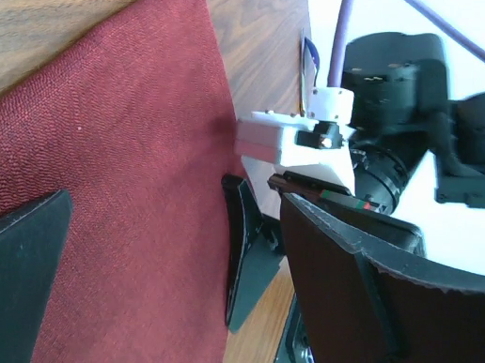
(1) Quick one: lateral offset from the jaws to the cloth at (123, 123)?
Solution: Left by 2.6 centimetres.
